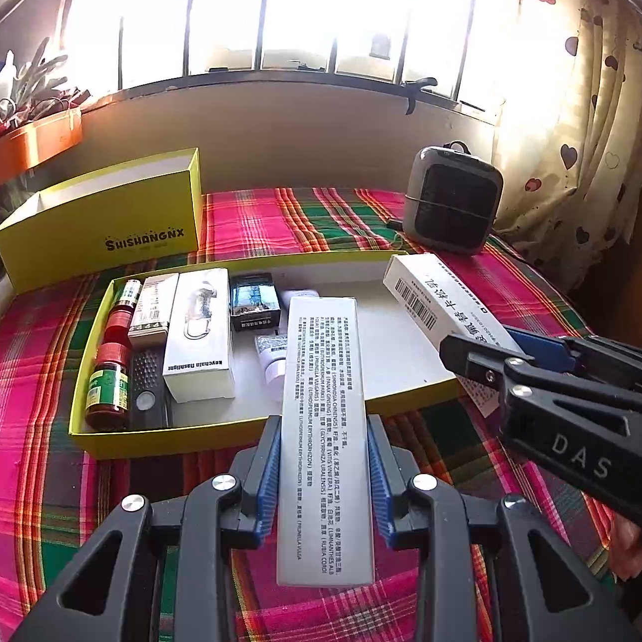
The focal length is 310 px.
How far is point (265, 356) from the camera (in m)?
0.195
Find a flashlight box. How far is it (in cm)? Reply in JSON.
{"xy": [199, 336], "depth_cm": 18.4}
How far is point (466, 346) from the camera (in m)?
0.131
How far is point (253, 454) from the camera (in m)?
0.094
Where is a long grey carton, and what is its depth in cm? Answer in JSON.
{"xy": [323, 443], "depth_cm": 10.4}
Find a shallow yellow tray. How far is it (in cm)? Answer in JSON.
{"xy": [246, 434], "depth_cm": 16.2}
